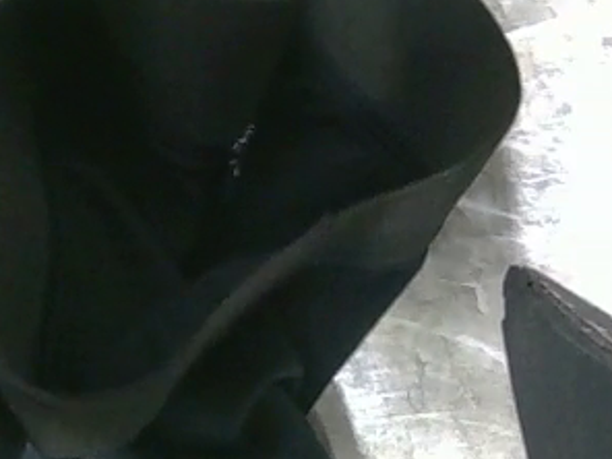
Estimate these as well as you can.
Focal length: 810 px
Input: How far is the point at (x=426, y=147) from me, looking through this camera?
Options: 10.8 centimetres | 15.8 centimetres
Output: 15.8 centimetres
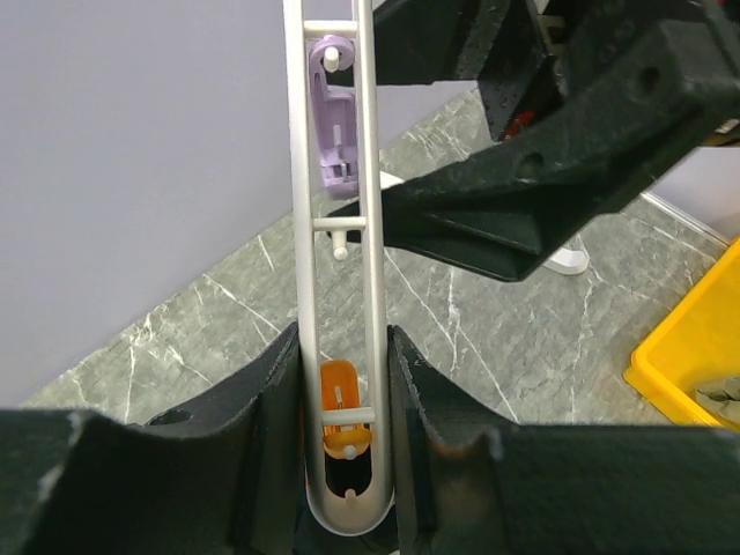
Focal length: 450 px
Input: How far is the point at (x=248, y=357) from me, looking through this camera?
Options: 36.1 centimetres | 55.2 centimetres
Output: 55.2 centimetres
